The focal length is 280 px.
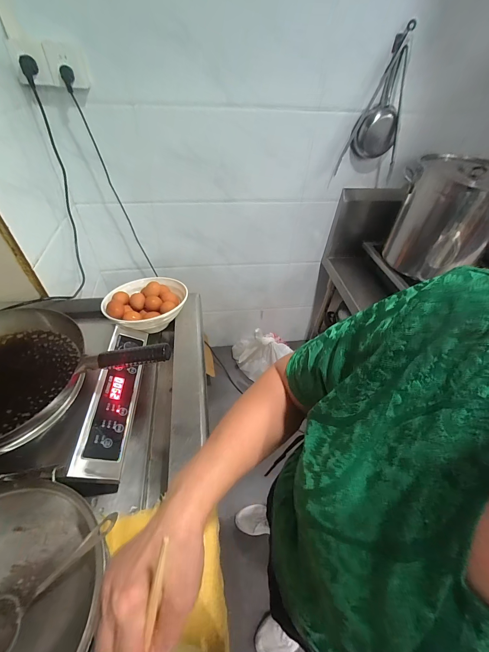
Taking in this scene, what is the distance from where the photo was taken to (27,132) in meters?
0.79

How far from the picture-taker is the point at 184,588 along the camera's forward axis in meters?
0.21

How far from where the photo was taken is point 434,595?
0.16 m

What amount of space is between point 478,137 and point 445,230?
1.221ft

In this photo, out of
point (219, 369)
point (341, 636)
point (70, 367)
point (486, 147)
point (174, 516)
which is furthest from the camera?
point (219, 369)

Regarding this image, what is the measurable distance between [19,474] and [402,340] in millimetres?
571

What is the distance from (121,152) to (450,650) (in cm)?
118.0

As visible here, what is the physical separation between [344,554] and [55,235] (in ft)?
3.60

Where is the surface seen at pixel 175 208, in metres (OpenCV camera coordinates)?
(-0.268, -0.456, 1.069)

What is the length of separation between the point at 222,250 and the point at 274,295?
0.39m

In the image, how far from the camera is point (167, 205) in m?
1.05

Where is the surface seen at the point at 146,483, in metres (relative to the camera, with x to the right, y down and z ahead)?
(-0.197, 0.316, 0.554)

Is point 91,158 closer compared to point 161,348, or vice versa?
point 161,348

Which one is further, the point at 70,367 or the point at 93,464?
the point at 70,367

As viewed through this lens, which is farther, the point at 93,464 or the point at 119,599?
the point at 93,464

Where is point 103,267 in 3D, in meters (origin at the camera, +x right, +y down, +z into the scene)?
(-0.594, -0.247, 1.162)

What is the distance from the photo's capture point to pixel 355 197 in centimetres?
108.8

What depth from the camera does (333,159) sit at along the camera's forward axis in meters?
1.03

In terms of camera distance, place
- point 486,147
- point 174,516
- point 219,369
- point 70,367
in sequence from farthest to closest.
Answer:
1. point 219,369
2. point 486,147
3. point 70,367
4. point 174,516

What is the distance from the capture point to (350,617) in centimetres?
19.0

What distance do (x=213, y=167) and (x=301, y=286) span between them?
0.72 m

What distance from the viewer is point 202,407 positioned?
0.61 metres

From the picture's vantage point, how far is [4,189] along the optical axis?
73.9cm
